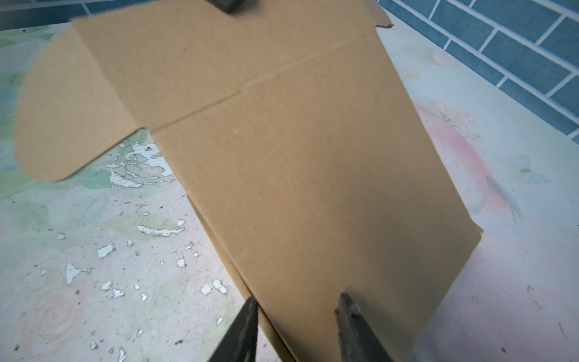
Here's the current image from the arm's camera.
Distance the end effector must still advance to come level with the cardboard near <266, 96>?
1.8 inches.
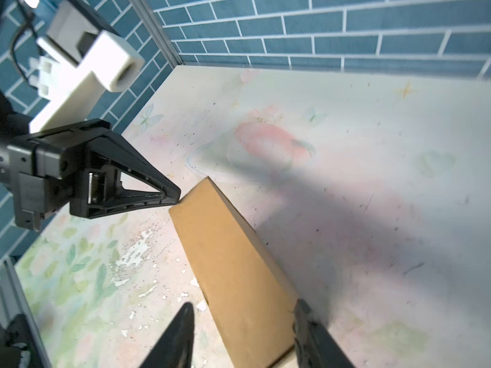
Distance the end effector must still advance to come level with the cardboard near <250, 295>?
1.5 inches.
